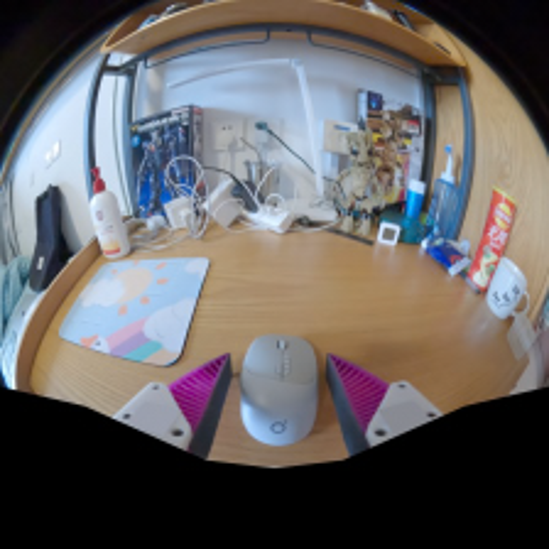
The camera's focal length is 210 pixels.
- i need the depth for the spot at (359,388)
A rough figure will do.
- That's 4 inches.
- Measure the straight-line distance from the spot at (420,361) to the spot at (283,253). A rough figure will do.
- They're about 11 inches apart.
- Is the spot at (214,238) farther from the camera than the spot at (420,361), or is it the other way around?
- The more distant is the spot at (214,238).
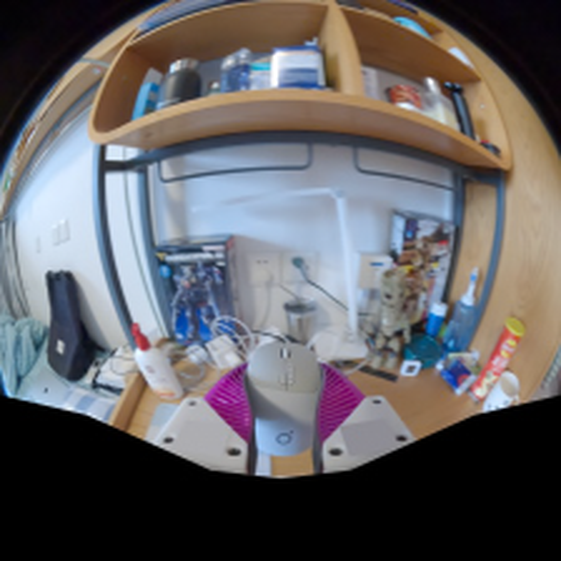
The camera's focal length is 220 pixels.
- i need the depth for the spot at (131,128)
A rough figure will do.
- That's 7 inches.
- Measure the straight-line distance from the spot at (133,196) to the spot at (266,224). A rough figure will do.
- They're about 15 inches apart.
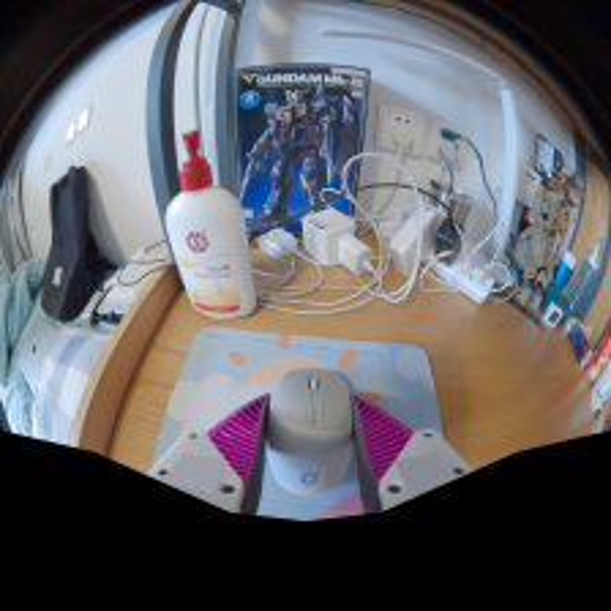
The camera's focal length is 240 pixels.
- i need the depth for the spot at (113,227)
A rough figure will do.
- That's 20 inches.
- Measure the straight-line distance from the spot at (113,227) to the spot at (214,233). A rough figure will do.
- They're about 24 inches apart.
